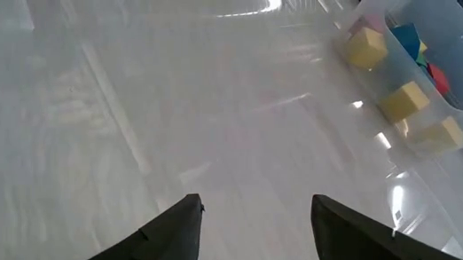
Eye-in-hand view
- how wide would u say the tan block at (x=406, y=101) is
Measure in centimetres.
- About 2.9 cm
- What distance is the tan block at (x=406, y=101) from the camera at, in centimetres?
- About 30.2 cm
